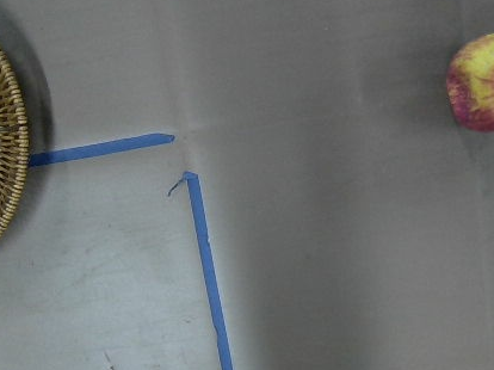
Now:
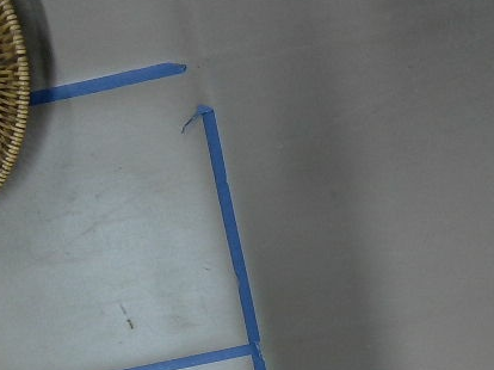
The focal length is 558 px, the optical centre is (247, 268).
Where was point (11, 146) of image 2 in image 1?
[8, 205]
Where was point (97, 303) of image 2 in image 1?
[83, 351]
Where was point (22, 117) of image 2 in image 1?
[20, 179]
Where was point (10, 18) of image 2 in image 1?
[14, 92]
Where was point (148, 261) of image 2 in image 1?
[132, 313]
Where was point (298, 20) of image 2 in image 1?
[278, 99]
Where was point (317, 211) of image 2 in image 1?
[293, 272]
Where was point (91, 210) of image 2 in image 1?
[81, 264]
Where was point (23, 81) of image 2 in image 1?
[22, 148]
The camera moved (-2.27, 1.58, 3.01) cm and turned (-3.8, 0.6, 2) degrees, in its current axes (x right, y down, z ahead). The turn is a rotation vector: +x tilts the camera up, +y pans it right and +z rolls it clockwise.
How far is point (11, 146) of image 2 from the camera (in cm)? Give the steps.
In image 1: (8, 205)
Lens distortion: small
Without the rotation = (8, 205) rotated by (3.8, -0.6, -2) degrees = (-4, 175)
Disparity in y = 175 - 146 = 29 px
Pixels from centre = 175 - 268 = -93 px
Depth = (focal length · move down - pixels from centre · move ahead) / disparity = (558 · 1.58 - (-93) · 3.01) / 29 = (881.64 - (-279.93)) / 29 = 1161.57 / 29 = 40.1 cm
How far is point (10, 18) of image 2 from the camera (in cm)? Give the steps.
In image 1: (14, 92)
Lens distortion: small
Without the rotation = (14, 92) rotated by (3.8, -0.6, -2) degrees = (-5, 58)
Disparity in y = 58 - 18 = 40 px
Pixels from centre = 58 - 268 = -210 px
Depth = (focal length · move down - pixels from centre · move ahead) / disparity = (558 · 1.58 - (-210) · 3.01) / 40 = (881.64 - (-632.1)) / 40 = 1513.74 / 40 = 37.8 cm
